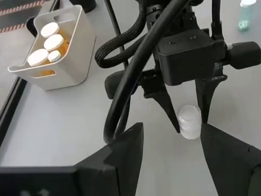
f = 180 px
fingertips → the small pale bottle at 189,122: 0.129 metres
